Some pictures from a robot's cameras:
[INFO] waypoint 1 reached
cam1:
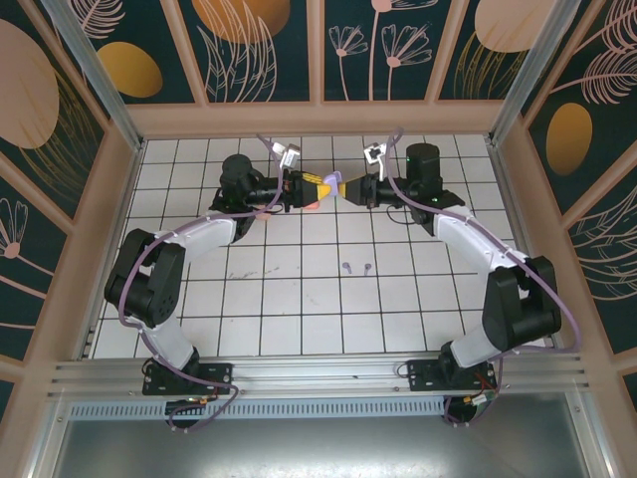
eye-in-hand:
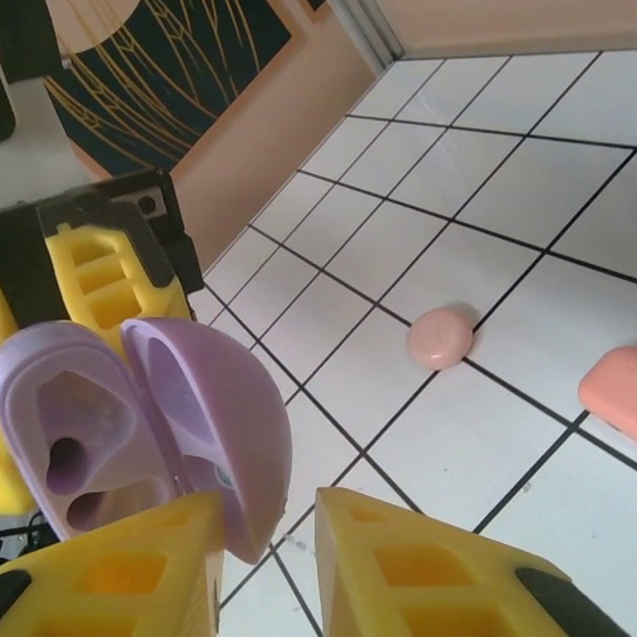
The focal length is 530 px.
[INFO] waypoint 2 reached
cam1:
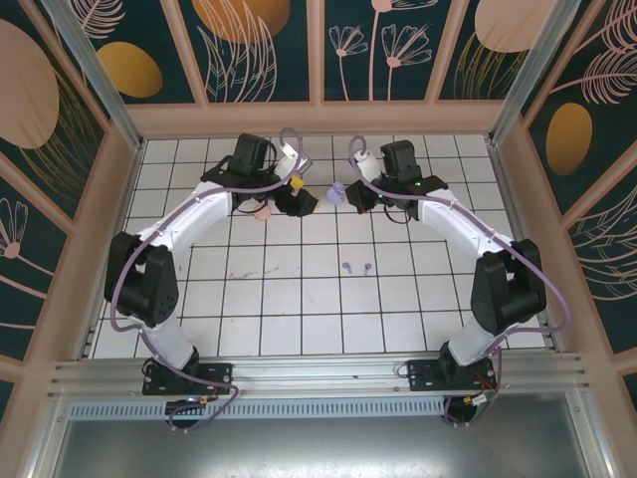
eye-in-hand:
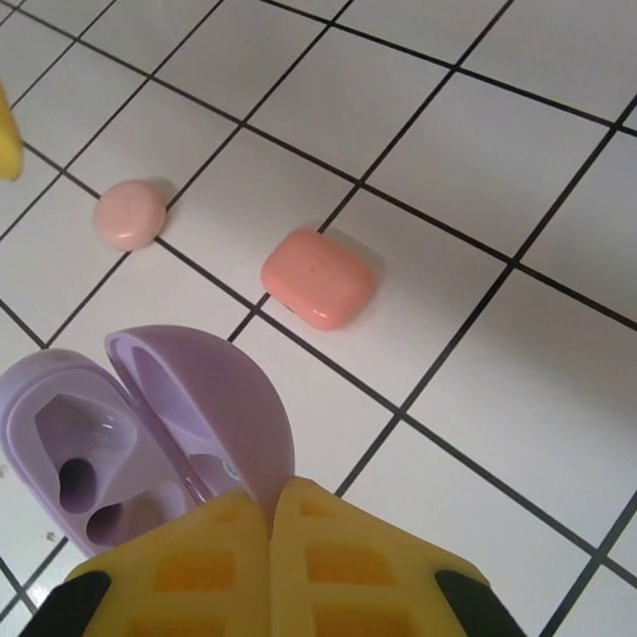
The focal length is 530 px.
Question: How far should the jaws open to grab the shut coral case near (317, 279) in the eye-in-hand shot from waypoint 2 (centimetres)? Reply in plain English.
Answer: A grasp on the shut coral case near (317, 279) in the eye-in-hand shot from waypoint 2 requires a jaw opening of about 5.9cm.

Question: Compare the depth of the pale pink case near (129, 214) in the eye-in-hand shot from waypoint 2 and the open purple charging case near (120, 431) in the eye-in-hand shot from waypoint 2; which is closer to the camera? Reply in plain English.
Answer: Of the two, the pale pink case near (129, 214) in the eye-in-hand shot from waypoint 2 and the open purple charging case near (120, 431) in the eye-in-hand shot from waypoint 2, the one nearest the camera is the open purple charging case.

